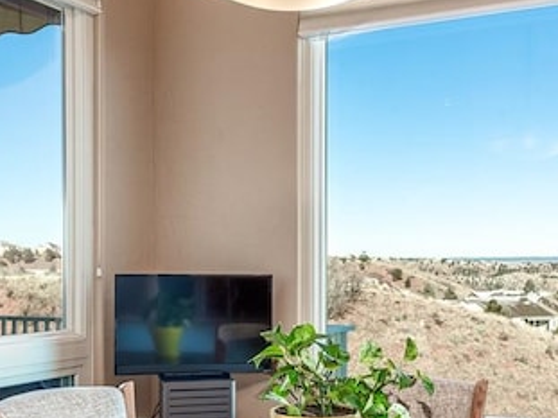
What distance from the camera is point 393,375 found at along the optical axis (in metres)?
1.69

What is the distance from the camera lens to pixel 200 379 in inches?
119

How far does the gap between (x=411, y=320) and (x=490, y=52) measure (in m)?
1.09

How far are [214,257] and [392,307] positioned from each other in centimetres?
80

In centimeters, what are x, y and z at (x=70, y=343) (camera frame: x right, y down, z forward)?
(-82, 53, 305)

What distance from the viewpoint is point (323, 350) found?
1688mm

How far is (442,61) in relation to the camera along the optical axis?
3.15m

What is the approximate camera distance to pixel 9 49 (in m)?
2.97

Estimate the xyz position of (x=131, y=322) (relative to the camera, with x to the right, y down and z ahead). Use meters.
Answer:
(-0.58, 0.44, 3.03)

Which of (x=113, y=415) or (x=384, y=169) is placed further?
(x=384, y=169)

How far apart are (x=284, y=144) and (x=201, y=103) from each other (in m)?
0.45

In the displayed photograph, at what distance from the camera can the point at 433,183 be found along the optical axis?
3140 mm

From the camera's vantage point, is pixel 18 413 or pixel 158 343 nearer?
pixel 18 413

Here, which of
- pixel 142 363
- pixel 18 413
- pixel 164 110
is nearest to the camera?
pixel 18 413

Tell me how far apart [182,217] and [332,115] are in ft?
2.63

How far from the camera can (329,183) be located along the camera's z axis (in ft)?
10.9

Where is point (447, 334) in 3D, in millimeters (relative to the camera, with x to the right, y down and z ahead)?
(669, 500, 3076)

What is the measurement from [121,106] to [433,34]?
1.32 metres

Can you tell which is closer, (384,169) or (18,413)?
(18,413)

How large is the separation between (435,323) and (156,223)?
1316 millimetres

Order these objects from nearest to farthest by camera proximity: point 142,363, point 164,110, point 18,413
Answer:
1. point 18,413
2. point 142,363
3. point 164,110

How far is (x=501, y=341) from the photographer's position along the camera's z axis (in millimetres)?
2990

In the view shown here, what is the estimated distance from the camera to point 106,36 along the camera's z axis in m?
3.30
